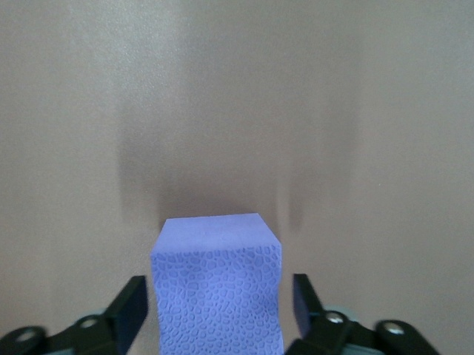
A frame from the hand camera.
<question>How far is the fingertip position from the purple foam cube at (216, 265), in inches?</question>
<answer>about 1.6 in</answer>
